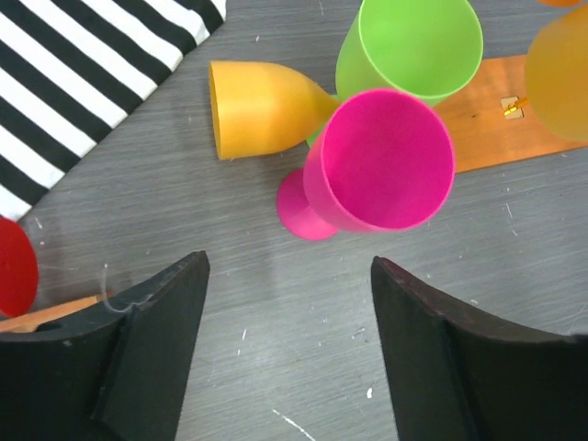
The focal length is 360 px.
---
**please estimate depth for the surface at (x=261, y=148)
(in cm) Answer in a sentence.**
It's 31.0cm away.

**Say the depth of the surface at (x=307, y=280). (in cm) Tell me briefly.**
About 35.2cm.

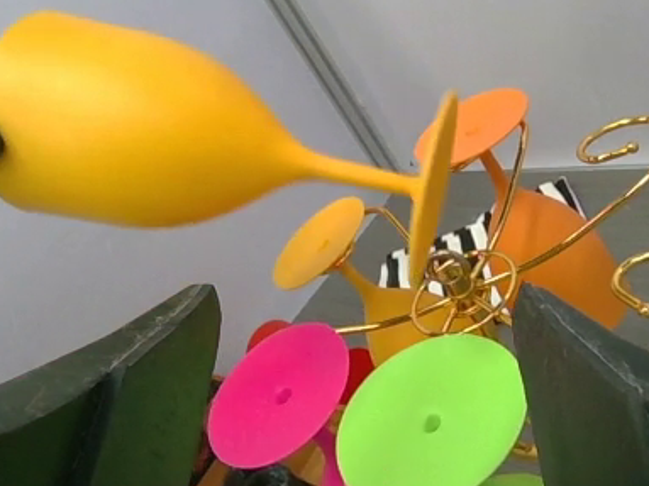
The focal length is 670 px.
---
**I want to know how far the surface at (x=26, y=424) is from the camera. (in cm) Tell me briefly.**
Roughly 7.5cm from the viewpoint.

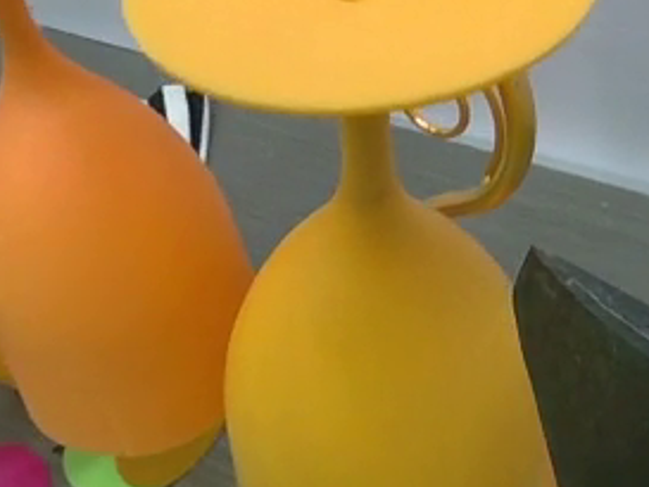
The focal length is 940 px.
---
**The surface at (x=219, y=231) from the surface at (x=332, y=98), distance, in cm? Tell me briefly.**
Best guess: 14.6cm.

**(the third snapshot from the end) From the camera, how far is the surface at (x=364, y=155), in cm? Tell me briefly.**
Looks like 27.3cm.

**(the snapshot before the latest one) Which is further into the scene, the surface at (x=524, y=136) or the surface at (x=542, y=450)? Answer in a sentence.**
The surface at (x=524, y=136) is the more distant one.

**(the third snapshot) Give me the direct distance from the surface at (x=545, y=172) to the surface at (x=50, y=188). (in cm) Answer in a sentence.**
I'd say 45.3cm.

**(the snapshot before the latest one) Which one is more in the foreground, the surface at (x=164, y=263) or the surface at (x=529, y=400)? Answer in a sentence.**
That would be the surface at (x=529, y=400).

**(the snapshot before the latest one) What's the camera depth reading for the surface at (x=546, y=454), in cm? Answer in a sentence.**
It's roughly 12.0cm from the lens.

